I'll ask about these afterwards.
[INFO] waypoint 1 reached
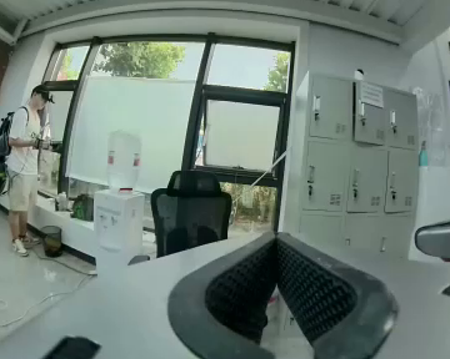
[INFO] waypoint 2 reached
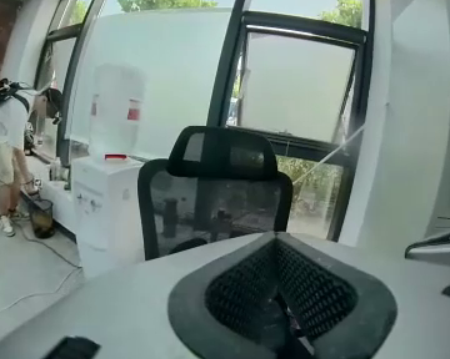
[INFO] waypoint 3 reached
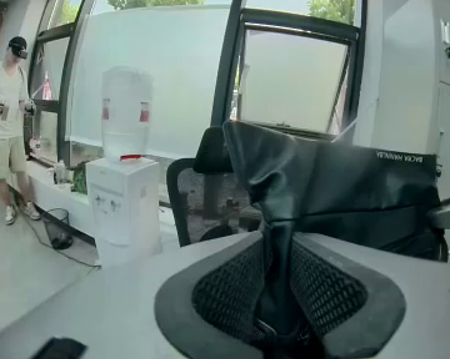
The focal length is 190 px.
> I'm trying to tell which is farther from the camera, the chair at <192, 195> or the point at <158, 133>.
the point at <158, 133>
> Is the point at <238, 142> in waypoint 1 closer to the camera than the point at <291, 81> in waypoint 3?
no
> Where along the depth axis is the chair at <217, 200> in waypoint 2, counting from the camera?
approx. 61 cm
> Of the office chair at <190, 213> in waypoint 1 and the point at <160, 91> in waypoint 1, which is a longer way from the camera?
the point at <160, 91> in waypoint 1
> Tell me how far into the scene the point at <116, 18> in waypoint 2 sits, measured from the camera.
approx. 131 cm
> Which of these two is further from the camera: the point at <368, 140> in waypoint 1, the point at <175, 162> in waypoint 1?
the point at <175, 162> in waypoint 1
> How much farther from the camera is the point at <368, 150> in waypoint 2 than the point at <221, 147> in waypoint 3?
15 cm
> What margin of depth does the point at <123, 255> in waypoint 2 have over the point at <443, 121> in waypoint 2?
approx. 67 cm
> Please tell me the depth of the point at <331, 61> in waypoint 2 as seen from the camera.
approx. 95 cm
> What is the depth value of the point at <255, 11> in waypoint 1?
approx. 135 cm
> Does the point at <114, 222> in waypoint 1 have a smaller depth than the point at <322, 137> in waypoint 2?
no
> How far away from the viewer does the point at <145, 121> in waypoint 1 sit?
approx. 192 cm
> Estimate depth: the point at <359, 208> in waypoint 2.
approx. 85 cm
